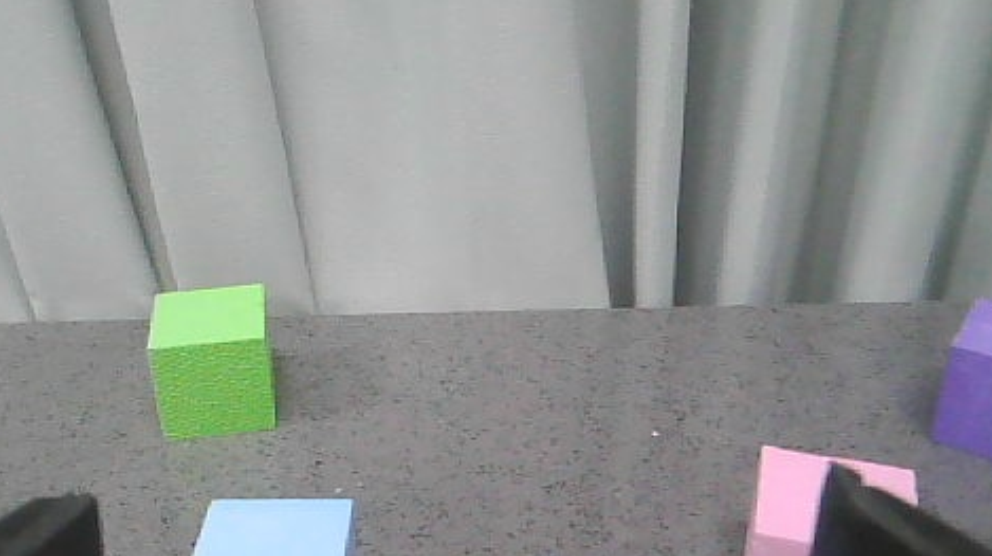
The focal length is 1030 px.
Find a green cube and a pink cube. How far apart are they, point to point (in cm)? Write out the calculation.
Green cube: at (206, 337), depth ≈ 54.8 cm
Pink cube: at (790, 474), depth ≈ 44.0 cm
Difference across the image ≈ 27.8 cm
Depth difference = 54.8 - 44.0 = 10.8 cm
Distance = sqrt(difference across the image^2 + depth difference^2) = sqrt(27.8^2 + 10.8^2) = 29.8 cm
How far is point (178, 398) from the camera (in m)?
0.558
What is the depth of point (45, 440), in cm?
57.5
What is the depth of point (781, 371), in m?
0.619
